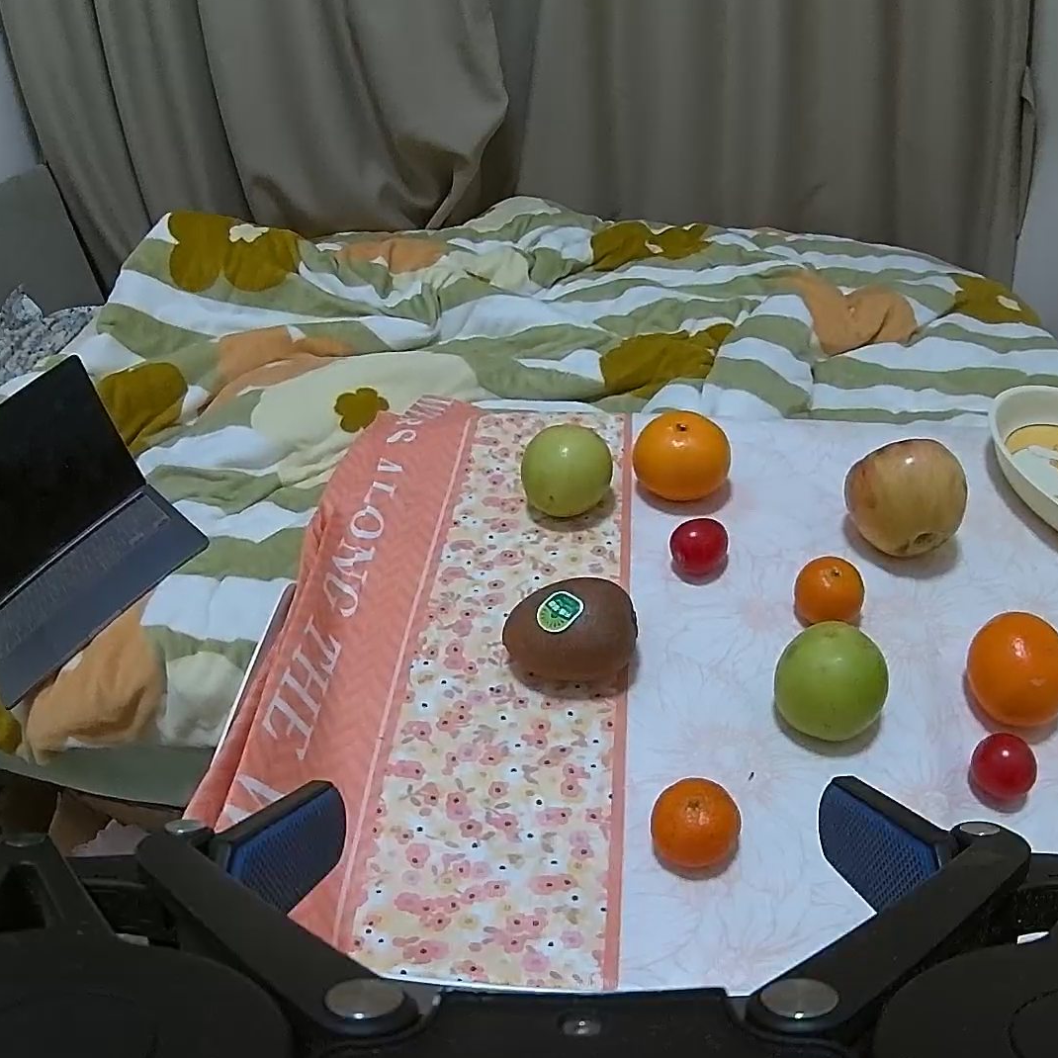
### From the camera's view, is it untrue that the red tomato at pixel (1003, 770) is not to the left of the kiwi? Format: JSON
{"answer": "no"}

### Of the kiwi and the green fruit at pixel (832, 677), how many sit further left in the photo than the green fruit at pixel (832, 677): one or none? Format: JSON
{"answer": "one"}

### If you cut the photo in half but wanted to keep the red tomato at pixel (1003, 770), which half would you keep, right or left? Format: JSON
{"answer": "right"}

